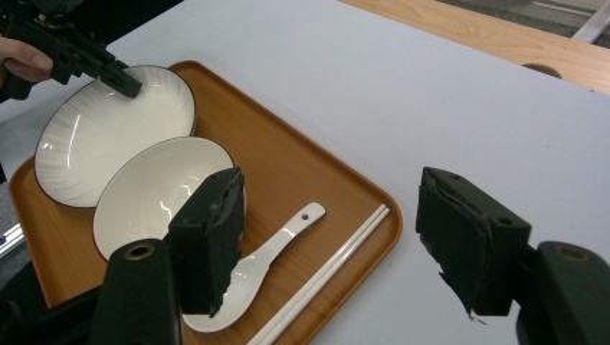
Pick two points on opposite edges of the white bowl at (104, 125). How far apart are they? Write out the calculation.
True span ≈ 18.6 cm
Opposite edges: (40, 183), (180, 77)
Apparent span = √((180 - 40)² + (183 - 77)²) = 176 px
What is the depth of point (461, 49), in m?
0.366
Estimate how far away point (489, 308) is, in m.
0.072
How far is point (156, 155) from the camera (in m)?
0.264
